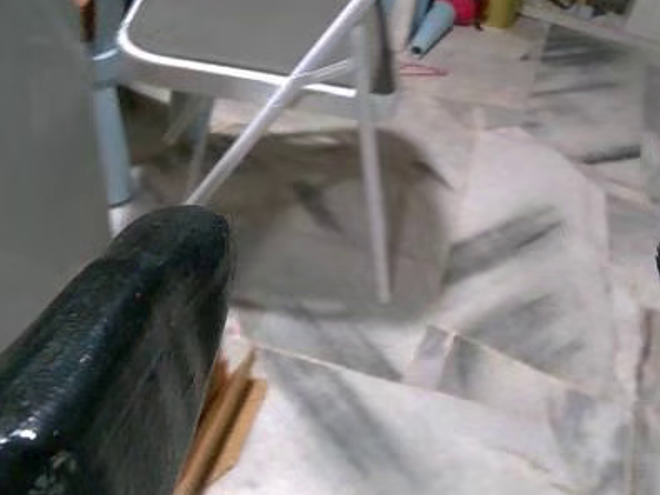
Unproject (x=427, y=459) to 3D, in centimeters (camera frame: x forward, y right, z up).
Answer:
(95.4, 13.7, -29.4)

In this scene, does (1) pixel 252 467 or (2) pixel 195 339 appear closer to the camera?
(2) pixel 195 339

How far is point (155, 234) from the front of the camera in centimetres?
8.9

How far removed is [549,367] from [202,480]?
1.830 ft

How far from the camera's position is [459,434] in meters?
0.984

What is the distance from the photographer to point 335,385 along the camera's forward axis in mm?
1025

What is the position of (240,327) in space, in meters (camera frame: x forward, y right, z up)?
(1.084, -0.137, -0.123)

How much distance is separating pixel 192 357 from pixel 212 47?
0.869 metres

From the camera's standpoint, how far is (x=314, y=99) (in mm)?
894

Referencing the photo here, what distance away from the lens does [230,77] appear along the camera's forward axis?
0.871m

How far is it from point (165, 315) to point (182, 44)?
2.887 feet

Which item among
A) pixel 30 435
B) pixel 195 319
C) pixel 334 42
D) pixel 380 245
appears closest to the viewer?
pixel 30 435

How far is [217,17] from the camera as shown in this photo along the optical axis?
3.156 feet

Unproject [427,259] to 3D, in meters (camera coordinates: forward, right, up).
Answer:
(1.235, 0.179, -0.021)

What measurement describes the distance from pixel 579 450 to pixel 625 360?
0.213 m

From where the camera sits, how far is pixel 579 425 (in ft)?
3.316

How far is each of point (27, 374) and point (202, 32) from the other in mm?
923

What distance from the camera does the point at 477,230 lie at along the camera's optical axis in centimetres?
130.9

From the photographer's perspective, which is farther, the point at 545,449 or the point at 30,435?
the point at 545,449

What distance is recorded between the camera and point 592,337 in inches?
44.93

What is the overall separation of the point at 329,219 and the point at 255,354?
1.197 feet

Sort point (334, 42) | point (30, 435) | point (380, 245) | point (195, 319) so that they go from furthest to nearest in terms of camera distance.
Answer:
point (380, 245) → point (334, 42) → point (195, 319) → point (30, 435)

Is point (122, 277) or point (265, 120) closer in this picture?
point (122, 277)
